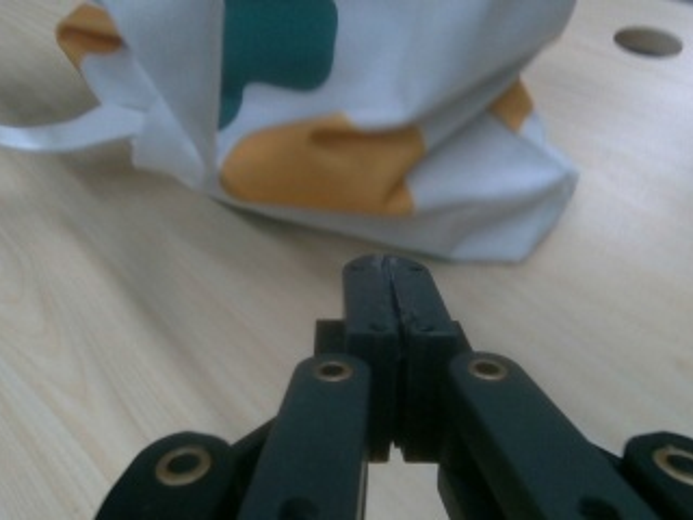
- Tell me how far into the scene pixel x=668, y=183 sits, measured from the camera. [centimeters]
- I'd estimate 27.3 centimeters.
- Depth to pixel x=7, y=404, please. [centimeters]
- Close to 20.8 centimeters.
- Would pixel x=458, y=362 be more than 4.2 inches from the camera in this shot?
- No.
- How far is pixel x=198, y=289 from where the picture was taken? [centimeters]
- Close to 24.1 centimeters.
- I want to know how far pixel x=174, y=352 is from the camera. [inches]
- Approximately 8.6 inches.
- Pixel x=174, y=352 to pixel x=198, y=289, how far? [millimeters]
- 36 millimeters
